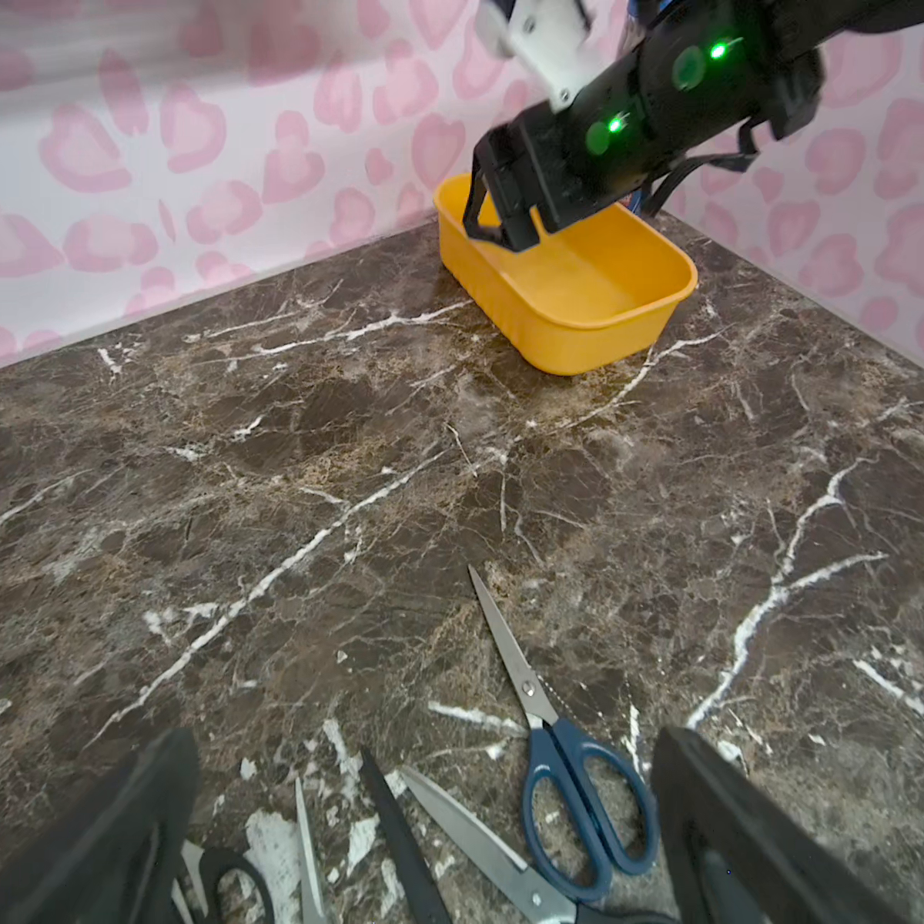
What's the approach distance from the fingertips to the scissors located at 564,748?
5 in
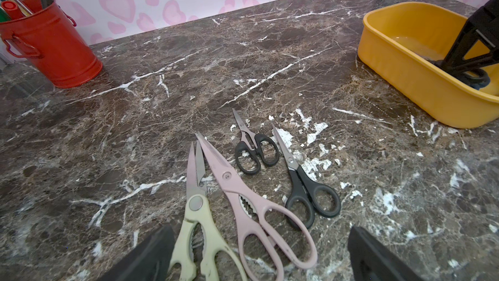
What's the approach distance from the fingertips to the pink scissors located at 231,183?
4 in
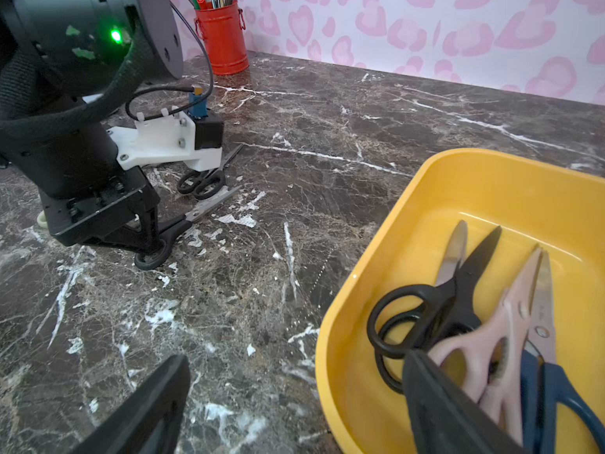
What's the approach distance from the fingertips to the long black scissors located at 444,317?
3 in
